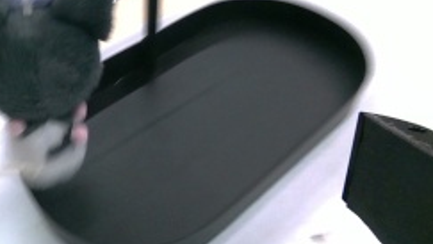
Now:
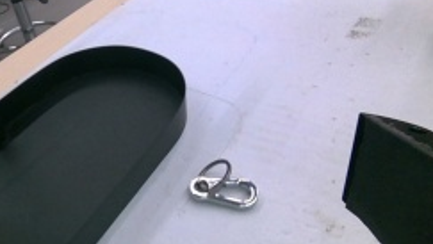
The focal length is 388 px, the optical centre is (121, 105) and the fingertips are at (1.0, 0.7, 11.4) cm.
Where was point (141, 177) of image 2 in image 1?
[309, 147]
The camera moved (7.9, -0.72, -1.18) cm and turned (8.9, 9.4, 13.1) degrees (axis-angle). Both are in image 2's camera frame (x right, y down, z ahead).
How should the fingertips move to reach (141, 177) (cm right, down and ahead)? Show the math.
Match in image 1: (309, 147)
Lens distortion: small
Corrected for the turn = (309, 147) rotated by (-8.9, -9.4, -13.1) degrees = (250, 169)
Parallax in x = 250 - 141 = 109 px
Pixels from centre = 250 - 121 = 129 px
Depth = (focal length · move right - pixels from centre · move ahead) / parallax = (388 · 7.9 - 129 · (-1.18)) / 109 = (3065.2 - (-152.22)) / 109 = 3217.42 / 109 = 29.5 cm
Right of the camera = (x - centre x) · depth / focal length = (141 - 121) · 29.5 / 388 = 1.5 cm
Down from the camera = (y - centre y) · depth / focal length = (177 - 105) · 29.5 / 388 = 5.5 cm
Offset = (right, down, depth) - fingertips = (1.5, 5.5, 29.5) - (1.0, 0.7, 11.4) = (0.5, 4.8, 18.1) cm
Between the fingers? no
